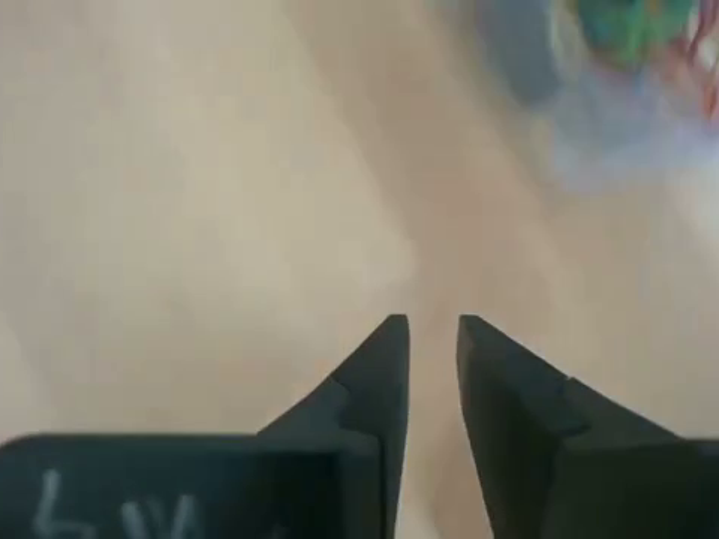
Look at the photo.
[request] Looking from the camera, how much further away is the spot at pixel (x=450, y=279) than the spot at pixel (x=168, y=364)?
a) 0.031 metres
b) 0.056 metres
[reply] a)
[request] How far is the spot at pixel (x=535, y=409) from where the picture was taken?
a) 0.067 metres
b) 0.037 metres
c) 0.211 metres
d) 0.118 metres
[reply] a)
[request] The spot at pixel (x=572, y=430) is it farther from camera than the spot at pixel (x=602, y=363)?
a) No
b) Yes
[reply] a)
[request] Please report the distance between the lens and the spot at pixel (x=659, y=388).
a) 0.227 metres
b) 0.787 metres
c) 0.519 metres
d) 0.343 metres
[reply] a)
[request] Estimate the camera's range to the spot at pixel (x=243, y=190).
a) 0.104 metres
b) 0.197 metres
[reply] b)
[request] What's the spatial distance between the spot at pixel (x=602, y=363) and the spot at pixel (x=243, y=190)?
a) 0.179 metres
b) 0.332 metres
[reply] a)
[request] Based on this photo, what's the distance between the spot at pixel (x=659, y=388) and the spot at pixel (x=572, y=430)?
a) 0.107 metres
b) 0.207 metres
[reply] b)
